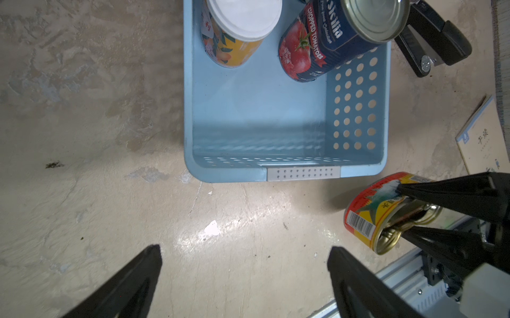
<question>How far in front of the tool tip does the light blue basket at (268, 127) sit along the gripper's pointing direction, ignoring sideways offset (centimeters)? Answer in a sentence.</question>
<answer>The forward distance from the fingertips along the approach axis to the light blue basket at (268, 127) is 16.3 centimeters.</answer>
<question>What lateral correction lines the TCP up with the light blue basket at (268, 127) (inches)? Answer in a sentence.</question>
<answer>The left/right gap between the gripper fingers and the light blue basket at (268, 127) measures 1.0 inches to the right.</answer>
